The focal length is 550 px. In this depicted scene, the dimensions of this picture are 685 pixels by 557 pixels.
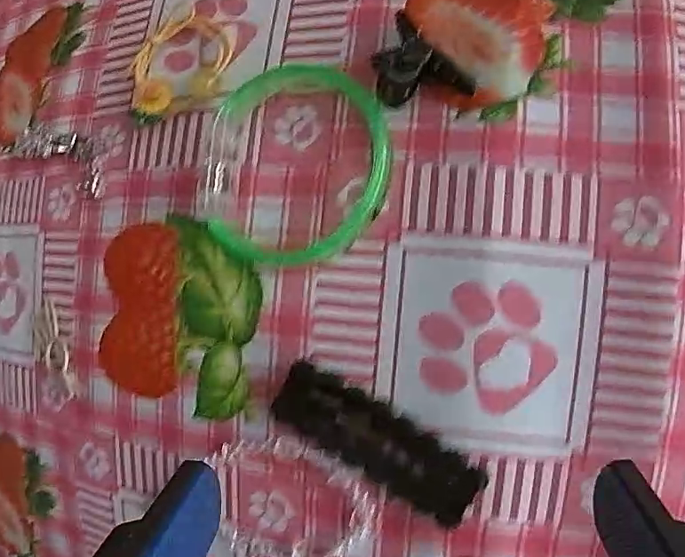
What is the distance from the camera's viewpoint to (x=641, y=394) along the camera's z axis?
0.162 meters

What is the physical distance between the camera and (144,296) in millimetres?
229

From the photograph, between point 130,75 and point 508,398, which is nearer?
point 508,398

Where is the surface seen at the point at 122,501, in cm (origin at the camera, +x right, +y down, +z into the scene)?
(-11.0, 10.5, 23.4)

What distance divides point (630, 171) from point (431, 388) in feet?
0.340

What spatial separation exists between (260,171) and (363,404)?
0.323ft

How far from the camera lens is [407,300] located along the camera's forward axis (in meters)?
0.191

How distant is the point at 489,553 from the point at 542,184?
13.5cm

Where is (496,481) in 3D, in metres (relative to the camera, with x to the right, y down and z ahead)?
(0.053, 0.071, 0.177)

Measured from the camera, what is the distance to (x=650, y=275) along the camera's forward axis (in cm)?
16.3

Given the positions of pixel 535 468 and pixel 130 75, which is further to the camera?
pixel 130 75

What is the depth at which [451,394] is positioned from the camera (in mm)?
185

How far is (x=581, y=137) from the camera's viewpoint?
0.173 meters

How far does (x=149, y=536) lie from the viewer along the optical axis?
0.274ft

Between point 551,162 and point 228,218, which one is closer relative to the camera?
point 551,162

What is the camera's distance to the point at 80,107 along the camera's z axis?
0.818 feet

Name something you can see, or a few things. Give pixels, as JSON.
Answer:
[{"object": "clear bracelet", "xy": [300, 499]}, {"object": "green bangle", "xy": [304, 163]}]

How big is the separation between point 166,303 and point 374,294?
0.301 feet
